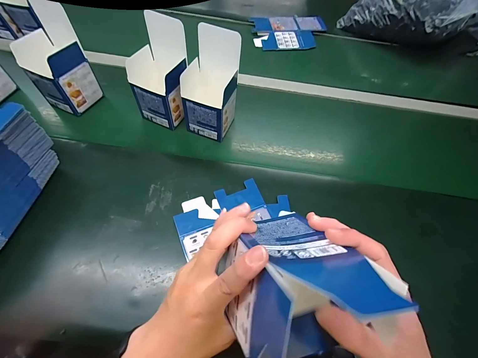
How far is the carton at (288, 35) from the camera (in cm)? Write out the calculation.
Edge pixels: (252, 32), (326, 30)
Physical size ≈ 22.8 cm
Size in the image = √((326 − 252)² + (32 − 30)²) = 74 px
Focal length ≈ 230 px
Depth = focal length × physical size / size in the image = 230 × 22.8 / 74 = 70.9 cm
